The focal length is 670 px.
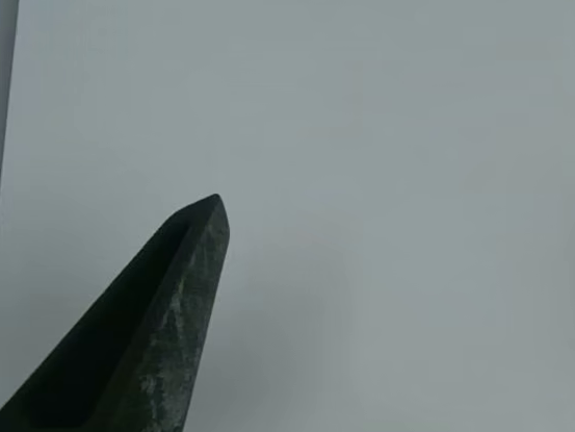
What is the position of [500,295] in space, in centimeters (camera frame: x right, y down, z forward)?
(10.8, 4.0, 32.8)

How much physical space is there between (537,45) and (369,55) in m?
0.10

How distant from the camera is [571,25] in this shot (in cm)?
36.9

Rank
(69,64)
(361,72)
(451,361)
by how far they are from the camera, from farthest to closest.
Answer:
(69,64), (361,72), (451,361)

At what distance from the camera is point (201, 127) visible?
0.40 metres

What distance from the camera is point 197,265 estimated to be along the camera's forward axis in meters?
0.11

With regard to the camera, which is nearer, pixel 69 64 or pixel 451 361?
pixel 451 361

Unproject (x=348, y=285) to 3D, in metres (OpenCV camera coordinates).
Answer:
(0.033, 0.036, 0.348)

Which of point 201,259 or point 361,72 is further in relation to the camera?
point 361,72

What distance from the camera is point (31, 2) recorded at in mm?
455

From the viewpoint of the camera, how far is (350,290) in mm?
347

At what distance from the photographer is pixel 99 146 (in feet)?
1.34

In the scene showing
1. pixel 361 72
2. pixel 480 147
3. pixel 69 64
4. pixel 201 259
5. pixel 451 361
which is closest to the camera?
pixel 201 259

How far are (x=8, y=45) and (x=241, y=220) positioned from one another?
0.20m

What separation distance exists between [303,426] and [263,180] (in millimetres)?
133

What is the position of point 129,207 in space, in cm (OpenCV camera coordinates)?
(-8.3, -0.4, 39.2)

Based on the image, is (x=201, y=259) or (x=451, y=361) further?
(x=451, y=361)

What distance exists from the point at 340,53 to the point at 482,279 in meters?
0.16

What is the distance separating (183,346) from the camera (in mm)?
102

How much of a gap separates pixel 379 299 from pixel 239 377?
3.14 inches

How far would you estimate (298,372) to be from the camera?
0.34 meters

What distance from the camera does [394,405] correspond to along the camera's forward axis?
1.060 ft

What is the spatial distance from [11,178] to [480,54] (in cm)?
27.3
